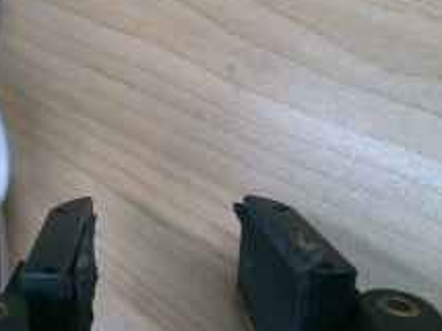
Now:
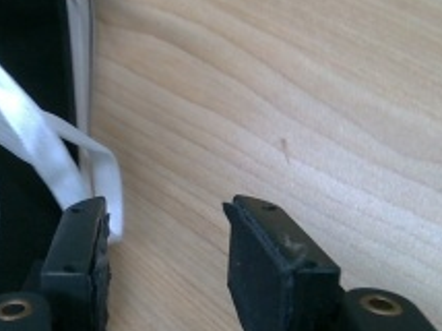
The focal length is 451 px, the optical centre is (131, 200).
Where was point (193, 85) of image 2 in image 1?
[116, 9]
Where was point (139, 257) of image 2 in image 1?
hidden
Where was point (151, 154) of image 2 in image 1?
[66, 99]
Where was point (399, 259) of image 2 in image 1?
[388, 212]
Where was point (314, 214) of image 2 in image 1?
[273, 159]
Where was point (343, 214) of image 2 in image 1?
[311, 156]
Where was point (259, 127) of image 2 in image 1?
[199, 53]
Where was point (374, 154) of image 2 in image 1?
[351, 74]
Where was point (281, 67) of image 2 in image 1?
out of view
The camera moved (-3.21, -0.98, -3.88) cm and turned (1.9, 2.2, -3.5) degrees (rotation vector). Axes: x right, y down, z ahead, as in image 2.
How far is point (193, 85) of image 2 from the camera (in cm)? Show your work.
Same point in image 1: (116, 9)
Lens distortion: small
Without the rotation = (116, 9) rotated by (-1.9, -2.2, 3.5) degrees = (110, 25)
Disparity in x = 110 - 193 = -83 px
Pixels from centre = 110 - 131 = -21 px
Depth = (focal length * move right - pixels from centre * move ahead) / disparity = (451 * (-3.21) - (-21) * (-3.88)) / (-83) = (-1447.71 - 81.48) / (-83) = -1529.19 / (-83) = 18.4 cm
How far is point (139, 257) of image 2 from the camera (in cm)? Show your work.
Same point in image 1: hidden, so can't triangulate
Depth by eye ≈ 16.8 cm
